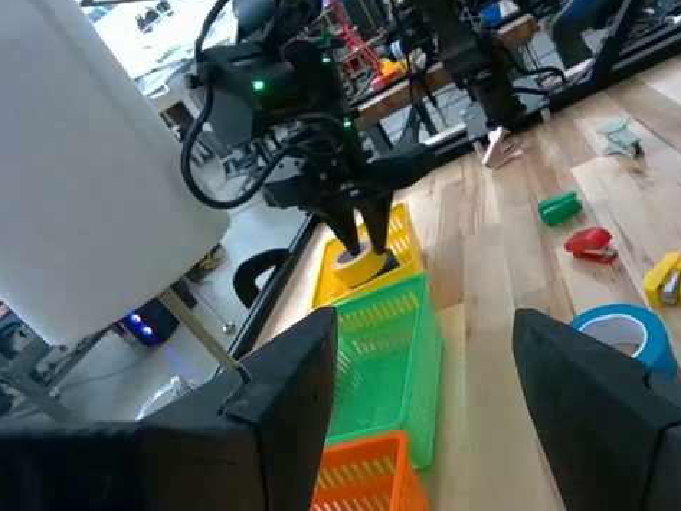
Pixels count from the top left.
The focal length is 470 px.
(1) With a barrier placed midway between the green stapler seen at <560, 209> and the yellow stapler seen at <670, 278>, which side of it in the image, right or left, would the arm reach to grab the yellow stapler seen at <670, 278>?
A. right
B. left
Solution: A.
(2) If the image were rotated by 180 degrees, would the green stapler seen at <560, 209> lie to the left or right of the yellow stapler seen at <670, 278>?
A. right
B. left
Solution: A.
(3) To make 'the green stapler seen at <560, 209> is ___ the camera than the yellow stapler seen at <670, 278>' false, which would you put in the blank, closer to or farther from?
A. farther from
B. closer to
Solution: B.
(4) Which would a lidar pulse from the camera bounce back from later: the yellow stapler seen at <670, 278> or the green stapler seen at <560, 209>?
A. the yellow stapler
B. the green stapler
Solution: B.
